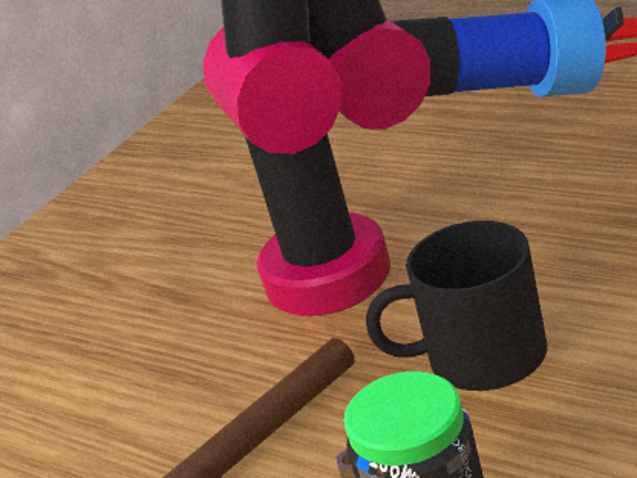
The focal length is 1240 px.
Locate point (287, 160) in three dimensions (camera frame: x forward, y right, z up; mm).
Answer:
(924, -23, 58)

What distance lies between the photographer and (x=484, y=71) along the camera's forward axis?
98.3cm

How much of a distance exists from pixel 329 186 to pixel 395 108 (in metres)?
0.081

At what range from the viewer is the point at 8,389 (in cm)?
99.6

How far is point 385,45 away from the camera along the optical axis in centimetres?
94.0

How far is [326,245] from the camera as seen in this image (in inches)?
38.01

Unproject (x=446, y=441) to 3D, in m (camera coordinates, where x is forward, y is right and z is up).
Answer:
(0.672, 0.069, -0.110)

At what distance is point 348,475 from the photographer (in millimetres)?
808

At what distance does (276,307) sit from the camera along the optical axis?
99.3cm

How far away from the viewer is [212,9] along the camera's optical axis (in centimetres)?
154.2

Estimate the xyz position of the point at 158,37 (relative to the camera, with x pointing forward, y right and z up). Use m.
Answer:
(1.471, -0.189, 0.238)

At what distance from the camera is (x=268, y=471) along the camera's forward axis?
0.837 meters

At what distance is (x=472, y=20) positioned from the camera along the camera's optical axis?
0.989m

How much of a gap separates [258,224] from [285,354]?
206mm
